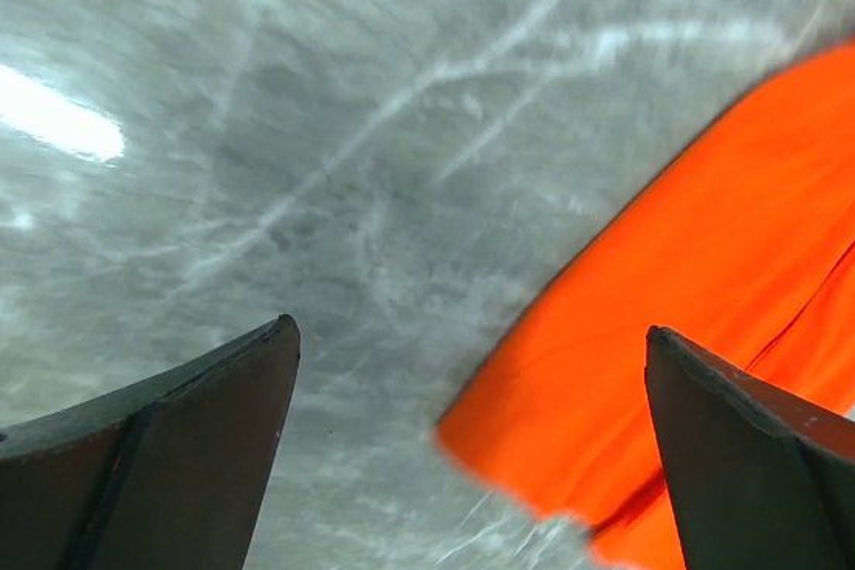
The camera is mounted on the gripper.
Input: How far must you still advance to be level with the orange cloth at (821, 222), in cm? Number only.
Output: 11.1
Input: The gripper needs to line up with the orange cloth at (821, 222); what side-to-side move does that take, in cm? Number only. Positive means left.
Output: -15.5
